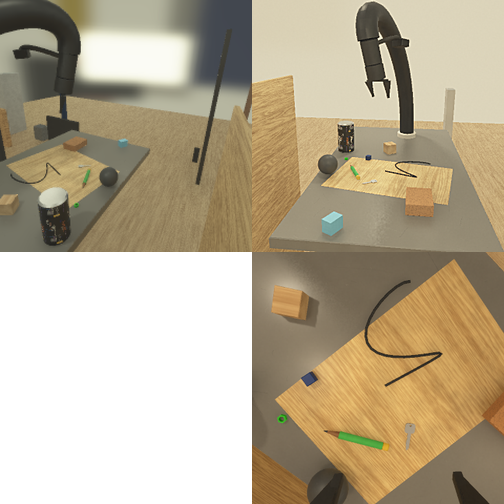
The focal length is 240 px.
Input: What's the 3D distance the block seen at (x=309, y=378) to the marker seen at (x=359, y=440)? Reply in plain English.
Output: The distance of the block seen at (x=309, y=378) from the marker seen at (x=359, y=440) is about 13.4 centimetres.
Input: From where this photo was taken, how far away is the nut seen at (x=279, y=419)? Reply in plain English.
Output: The camera is separated from the nut seen at (x=279, y=419) by 42.0 centimetres.
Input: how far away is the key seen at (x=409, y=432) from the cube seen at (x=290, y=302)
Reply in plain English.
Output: Taking depth into account, the cube seen at (x=290, y=302) and the key seen at (x=409, y=432) are 28.4 centimetres apart.
